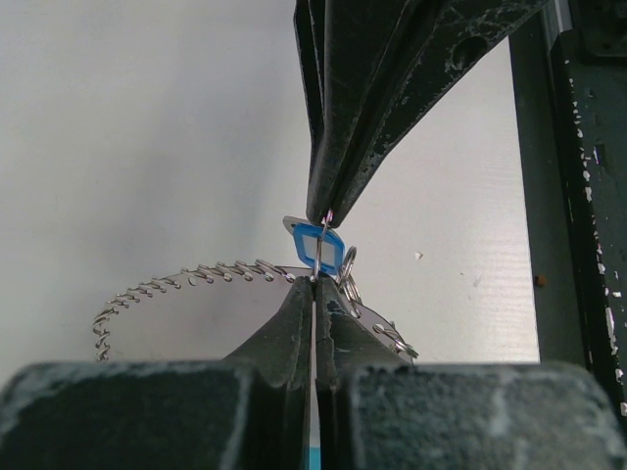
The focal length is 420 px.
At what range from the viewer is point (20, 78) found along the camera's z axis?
361 mm

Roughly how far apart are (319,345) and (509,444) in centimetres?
6.0

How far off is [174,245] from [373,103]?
0.680 feet

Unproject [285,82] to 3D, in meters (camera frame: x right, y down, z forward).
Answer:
(-0.022, -0.121, 0.337)

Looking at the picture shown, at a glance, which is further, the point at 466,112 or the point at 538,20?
the point at 538,20

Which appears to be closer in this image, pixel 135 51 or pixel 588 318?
pixel 588 318

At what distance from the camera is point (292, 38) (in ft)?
1.170

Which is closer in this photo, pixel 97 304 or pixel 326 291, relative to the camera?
pixel 326 291

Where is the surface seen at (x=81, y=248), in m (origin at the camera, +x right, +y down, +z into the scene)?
(-0.159, 0.009, 0.291)

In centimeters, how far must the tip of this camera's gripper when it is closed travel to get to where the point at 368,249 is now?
13.0

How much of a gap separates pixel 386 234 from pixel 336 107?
0.170 m

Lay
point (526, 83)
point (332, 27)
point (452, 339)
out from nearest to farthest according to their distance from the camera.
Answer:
point (332, 27), point (452, 339), point (526, 83)

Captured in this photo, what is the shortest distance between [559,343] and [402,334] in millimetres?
100

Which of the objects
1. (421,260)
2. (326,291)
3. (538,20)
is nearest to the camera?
(326,291)

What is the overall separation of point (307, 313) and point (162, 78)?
307mm

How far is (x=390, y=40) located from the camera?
101mm

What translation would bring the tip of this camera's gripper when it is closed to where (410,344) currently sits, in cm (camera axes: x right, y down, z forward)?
(5.7, 4.6, 9.9)

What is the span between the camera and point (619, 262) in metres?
0.256

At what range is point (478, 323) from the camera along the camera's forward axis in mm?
250

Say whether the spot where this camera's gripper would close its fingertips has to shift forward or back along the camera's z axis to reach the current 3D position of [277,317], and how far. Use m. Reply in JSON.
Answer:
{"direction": "back", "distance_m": 0.044}

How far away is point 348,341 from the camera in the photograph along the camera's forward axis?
90 mm

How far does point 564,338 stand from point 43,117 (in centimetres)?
41.3

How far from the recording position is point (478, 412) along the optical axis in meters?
0.031

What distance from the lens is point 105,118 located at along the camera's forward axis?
0.335m

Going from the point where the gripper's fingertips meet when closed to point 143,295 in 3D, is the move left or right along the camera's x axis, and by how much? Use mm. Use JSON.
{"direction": "left", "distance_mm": 110}

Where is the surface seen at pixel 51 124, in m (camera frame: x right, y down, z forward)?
(-0.208, -0.088, 0.338)

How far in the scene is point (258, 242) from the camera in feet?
0.927
